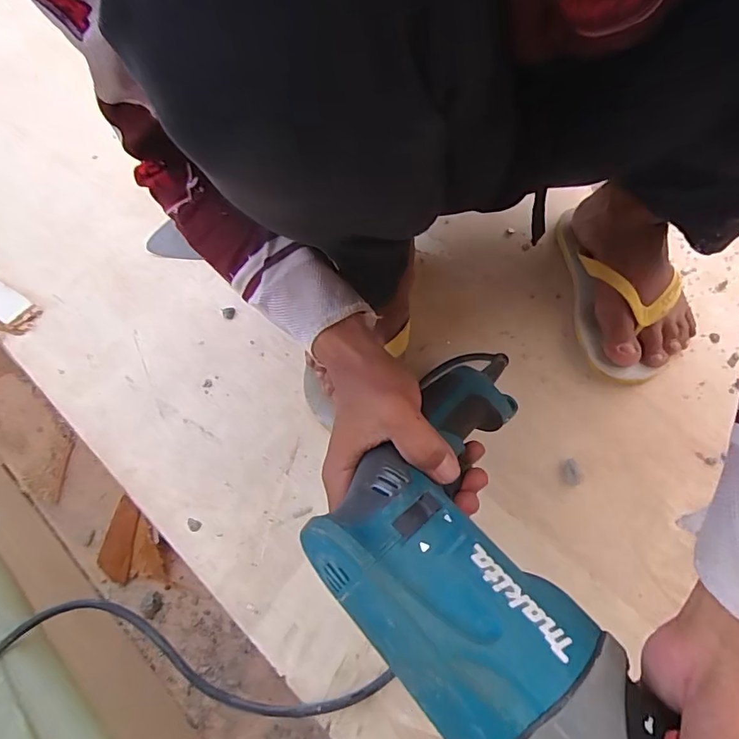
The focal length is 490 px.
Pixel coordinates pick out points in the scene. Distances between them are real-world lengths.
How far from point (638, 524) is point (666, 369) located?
17.2 centimetres

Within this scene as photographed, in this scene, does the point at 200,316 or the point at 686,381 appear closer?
the point at 686,381

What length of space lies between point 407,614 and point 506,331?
37.1cm

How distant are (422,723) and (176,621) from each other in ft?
1.327

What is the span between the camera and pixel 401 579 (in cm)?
23.1

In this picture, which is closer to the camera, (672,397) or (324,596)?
(324,596)

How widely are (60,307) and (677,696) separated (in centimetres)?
67.8

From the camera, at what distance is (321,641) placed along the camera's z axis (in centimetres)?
39.0

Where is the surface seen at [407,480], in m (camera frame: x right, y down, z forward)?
(0.022, 0.063, 0.272)

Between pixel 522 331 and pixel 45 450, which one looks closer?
pixel 522 331

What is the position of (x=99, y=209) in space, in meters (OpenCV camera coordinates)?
(-0.361, -0.213, 0.700)

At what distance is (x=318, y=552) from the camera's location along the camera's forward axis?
0.252 meters

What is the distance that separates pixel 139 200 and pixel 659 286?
65.1cm

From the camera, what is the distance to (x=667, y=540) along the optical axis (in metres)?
0.393

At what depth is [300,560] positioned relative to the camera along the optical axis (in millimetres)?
421

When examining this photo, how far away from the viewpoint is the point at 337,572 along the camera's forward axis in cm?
24.6

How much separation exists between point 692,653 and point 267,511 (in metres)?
0.336

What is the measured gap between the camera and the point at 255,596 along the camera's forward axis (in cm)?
41.5

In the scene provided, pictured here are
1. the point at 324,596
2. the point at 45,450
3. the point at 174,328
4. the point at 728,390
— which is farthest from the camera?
the point at 45,450

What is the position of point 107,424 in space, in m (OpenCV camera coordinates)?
(-0.264, 0.058, 0.520)

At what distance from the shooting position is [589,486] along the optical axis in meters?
0.428

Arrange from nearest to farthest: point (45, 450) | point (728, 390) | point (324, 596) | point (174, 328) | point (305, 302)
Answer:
point (305, 302), point (324, 596), point (728, 390), point (174, 328), point (45, 450)

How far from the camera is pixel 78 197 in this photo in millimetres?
714
